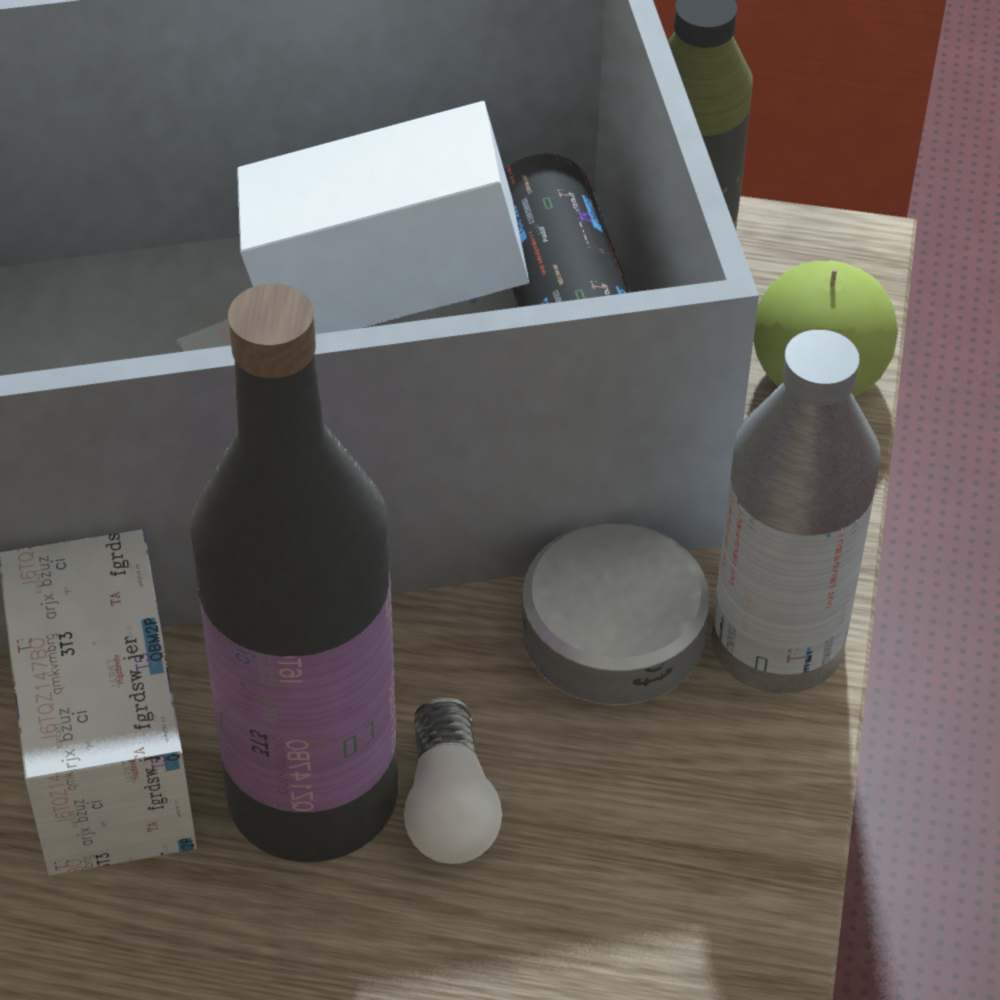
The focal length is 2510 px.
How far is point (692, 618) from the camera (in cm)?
113.1
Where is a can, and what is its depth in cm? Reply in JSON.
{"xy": [614, 613], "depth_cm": 113.3}
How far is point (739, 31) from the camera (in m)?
1.70
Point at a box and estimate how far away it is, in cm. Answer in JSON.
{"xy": [95, 703], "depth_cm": 105.0}
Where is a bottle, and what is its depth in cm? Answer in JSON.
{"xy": [295, 603], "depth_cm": 94.8}
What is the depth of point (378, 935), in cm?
106.6
